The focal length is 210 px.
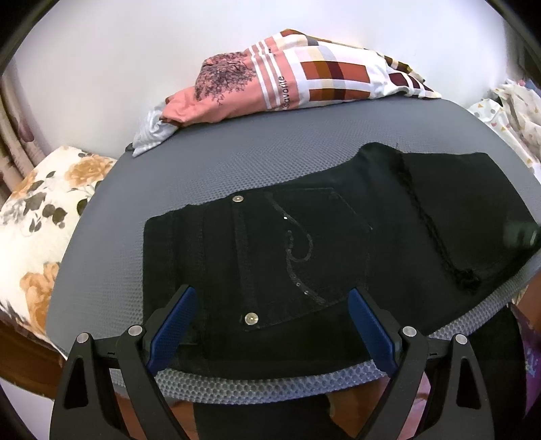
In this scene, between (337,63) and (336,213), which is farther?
(337,63)

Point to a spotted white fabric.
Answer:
[511,112]

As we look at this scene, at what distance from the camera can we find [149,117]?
1.562 ft

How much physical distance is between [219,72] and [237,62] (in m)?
0.07

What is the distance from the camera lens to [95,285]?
243 millimetres

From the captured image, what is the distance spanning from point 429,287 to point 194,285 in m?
0.21

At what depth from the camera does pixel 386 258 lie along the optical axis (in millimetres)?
169

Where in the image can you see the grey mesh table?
(237, 159)

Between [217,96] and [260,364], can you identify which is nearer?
[260,364]

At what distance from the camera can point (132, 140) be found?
60.7 centimetres

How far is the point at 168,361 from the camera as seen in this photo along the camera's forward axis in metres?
0.07

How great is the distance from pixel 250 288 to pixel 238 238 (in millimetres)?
48

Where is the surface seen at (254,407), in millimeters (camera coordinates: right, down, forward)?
(-15, 157, 133)

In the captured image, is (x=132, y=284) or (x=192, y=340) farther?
(x=132, y=284)

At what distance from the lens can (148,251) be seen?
18.8 centimetres

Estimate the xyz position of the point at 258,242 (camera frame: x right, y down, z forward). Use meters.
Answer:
(-0.011, 0.012, 0.187)

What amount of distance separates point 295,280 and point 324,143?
26.0 centimetres

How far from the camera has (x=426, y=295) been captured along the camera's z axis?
0.475 feet

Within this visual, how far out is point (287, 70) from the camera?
0.38 meters
